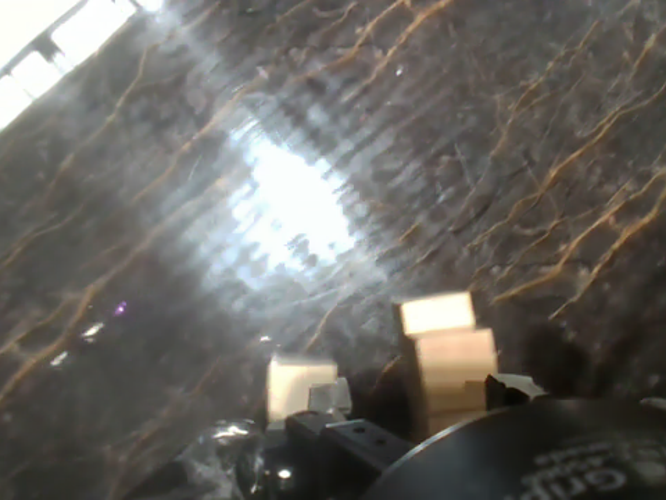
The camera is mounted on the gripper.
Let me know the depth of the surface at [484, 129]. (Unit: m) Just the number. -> 0.316
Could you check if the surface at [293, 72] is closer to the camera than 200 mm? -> No
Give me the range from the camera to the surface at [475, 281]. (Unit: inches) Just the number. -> 12.3
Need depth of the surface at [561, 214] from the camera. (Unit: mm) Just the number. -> 316
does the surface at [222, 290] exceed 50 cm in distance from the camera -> No
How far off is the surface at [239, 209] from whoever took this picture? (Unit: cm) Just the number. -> 30.8
